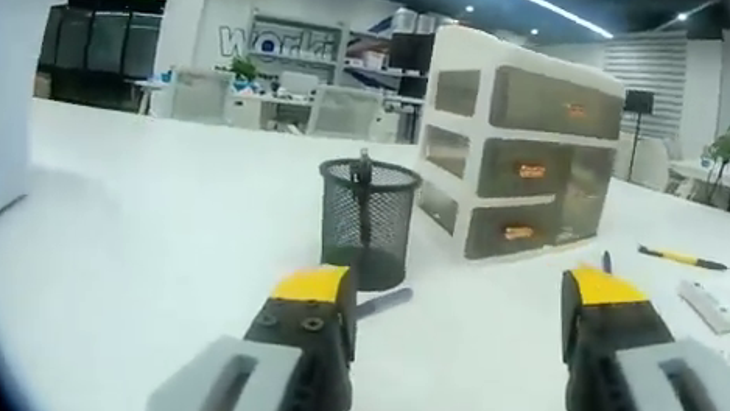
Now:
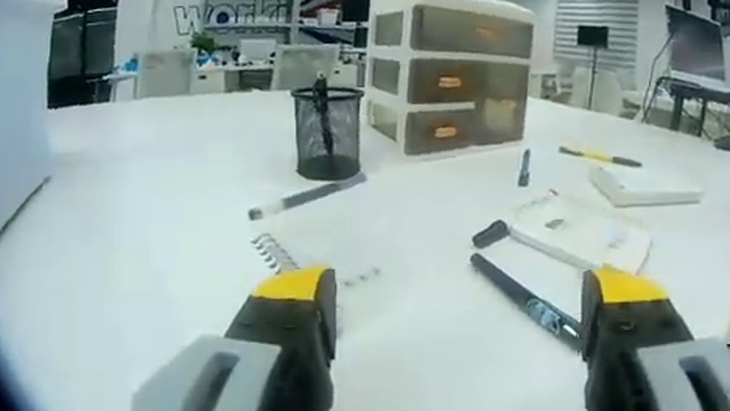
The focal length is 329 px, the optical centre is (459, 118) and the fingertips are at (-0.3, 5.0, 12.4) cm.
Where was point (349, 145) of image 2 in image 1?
[393, 244]
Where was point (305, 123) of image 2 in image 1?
[337, 204]
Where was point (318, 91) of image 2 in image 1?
[359, 175]
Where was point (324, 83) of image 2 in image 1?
[368, 162]
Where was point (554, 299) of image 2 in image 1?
out of view
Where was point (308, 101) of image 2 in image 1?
[344, 185]
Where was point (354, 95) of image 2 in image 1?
[407, 184]
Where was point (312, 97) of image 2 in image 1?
[349, 182]
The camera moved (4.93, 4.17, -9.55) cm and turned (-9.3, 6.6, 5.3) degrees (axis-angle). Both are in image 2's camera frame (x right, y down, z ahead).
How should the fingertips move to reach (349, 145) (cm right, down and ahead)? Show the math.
In image 1: (393, 244)
Lens distortion: too large to triangulate
Depth ≈ 35.6 cm
Right of the camera ≈ -12.4 cm
Down from the camera ≈ 3.1 cm
From the fingertips = (right, down, depth) − fingertips = (-12.4, 3.1, 35.6) − (-0.3, 5.0, 12.4) = (-12.1, -1.9, 23.2) cm
Would closing now pinch that exact spot? no
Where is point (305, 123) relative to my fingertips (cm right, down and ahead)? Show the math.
In image 1: (337, 204)
Lens distortion: too large to triangulate
Depth ≈ 33.1 cm
Right of the camera ≈ -16.7 cm
Down from the camera ≈ 0.6 cm
From the fingertips = (right, down, depth) − fingertips = (-16.7, 0.6, 33.1) − (-0.3, 5.0, 12.4) = (-16.4, -4.4, 20.7) cm
Would closing now pinch that exact spot? no
